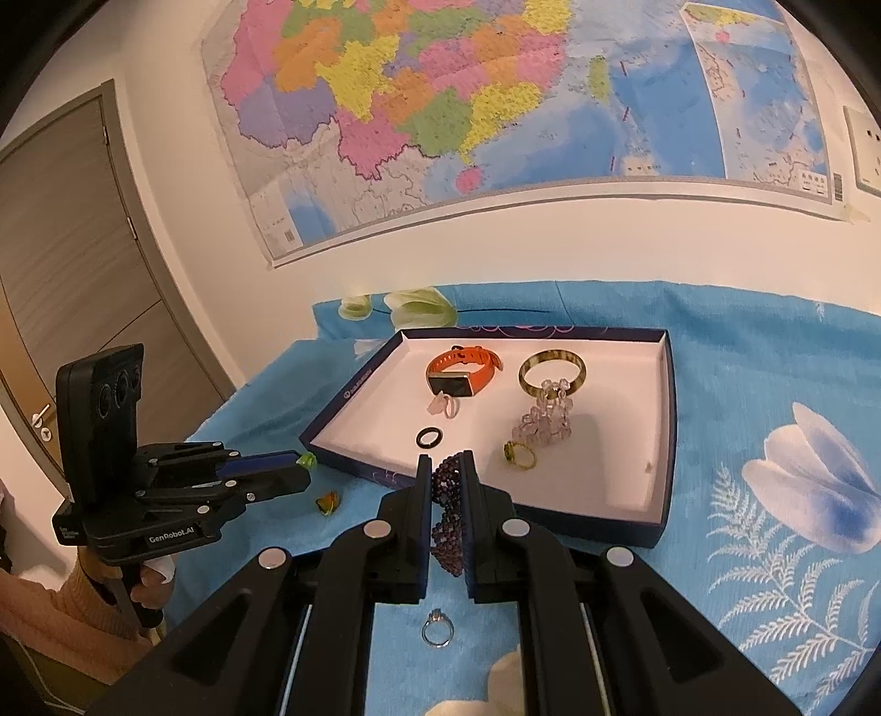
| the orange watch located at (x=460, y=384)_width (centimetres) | 6.9 |
